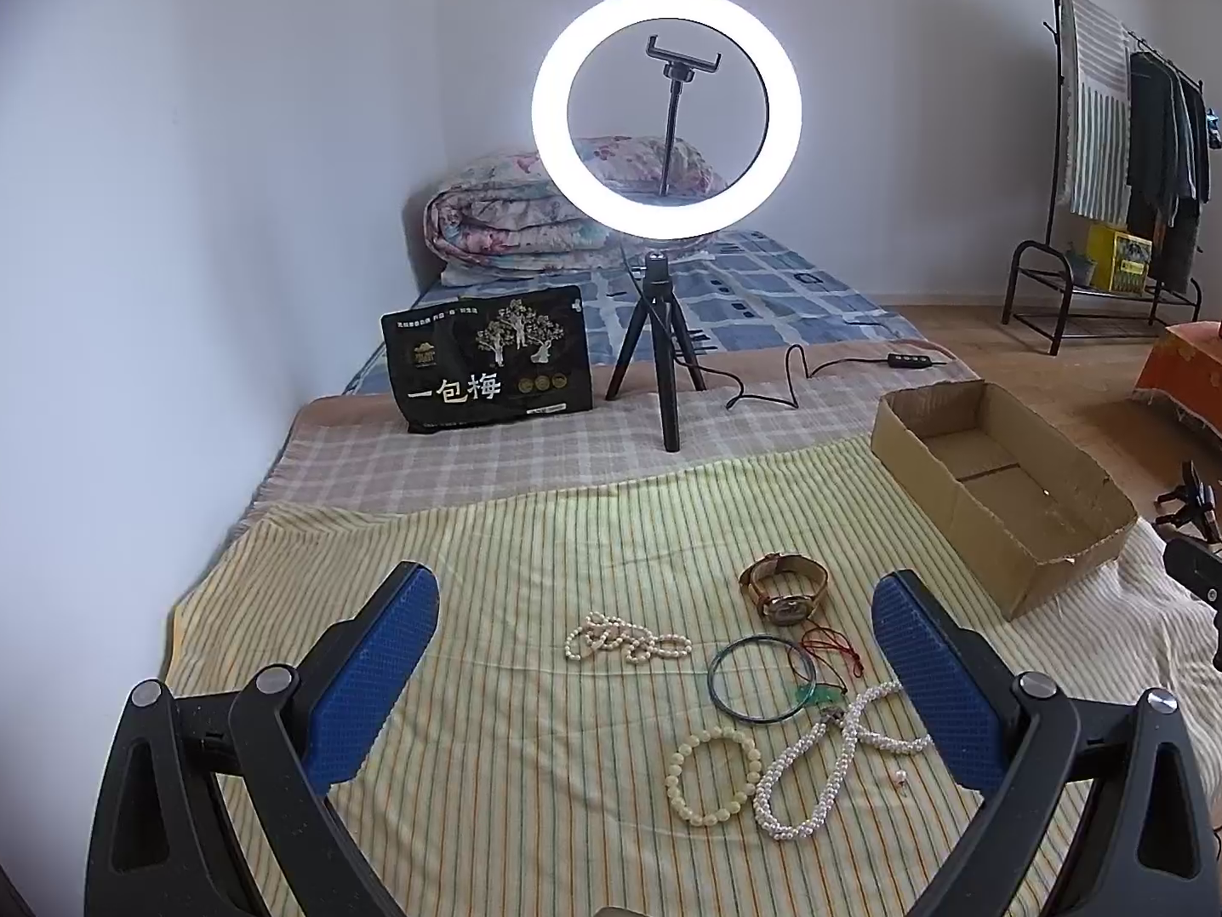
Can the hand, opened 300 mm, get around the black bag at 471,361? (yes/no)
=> yes
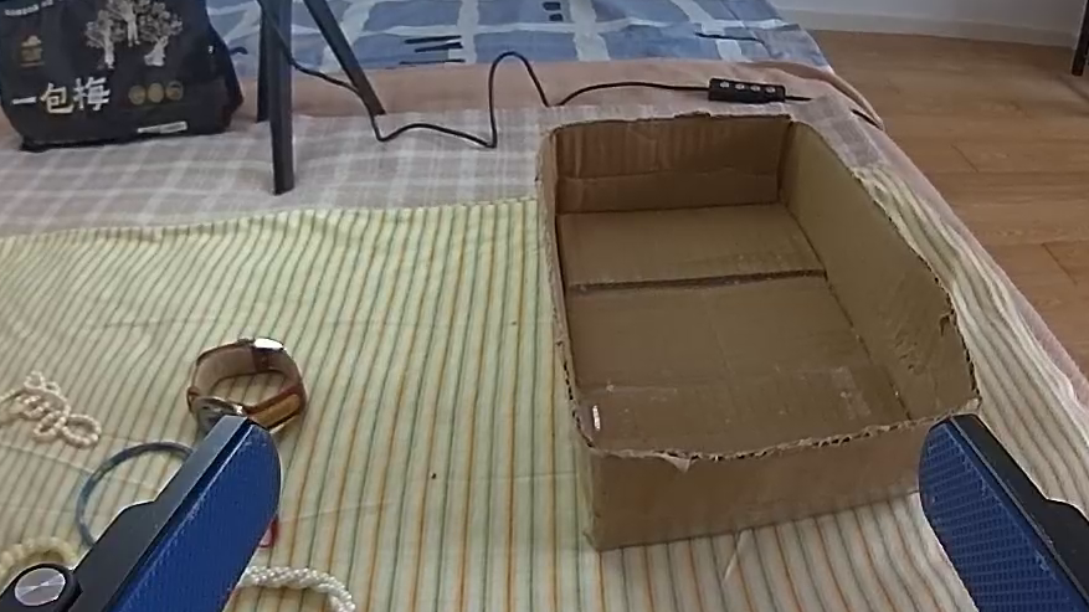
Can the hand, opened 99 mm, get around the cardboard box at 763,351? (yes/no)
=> no
